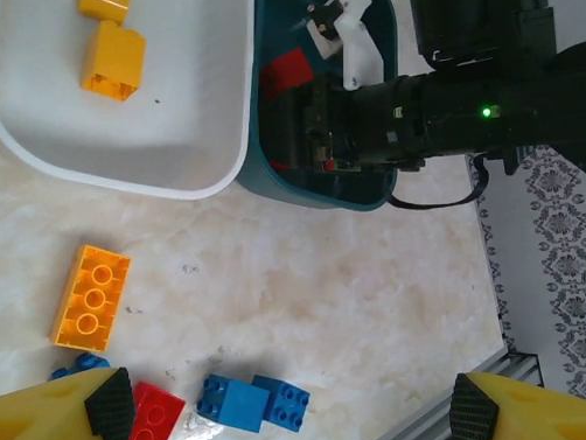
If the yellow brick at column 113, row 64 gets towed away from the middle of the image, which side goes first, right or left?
Left.
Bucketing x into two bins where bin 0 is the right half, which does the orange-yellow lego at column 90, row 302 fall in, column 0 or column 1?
Column 1.
